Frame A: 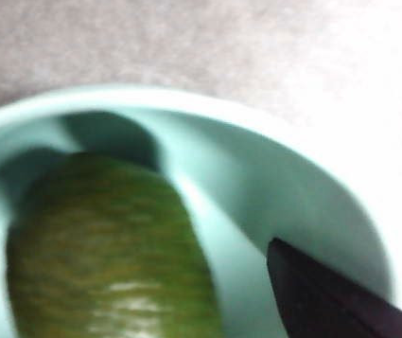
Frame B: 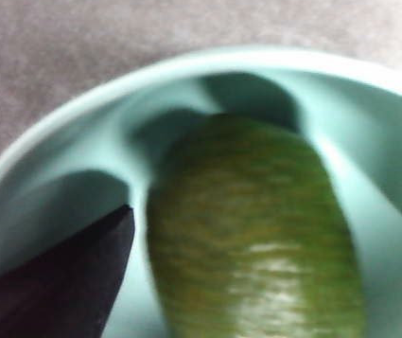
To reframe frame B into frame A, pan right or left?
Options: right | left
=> right
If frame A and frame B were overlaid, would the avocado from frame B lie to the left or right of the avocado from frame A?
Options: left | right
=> right
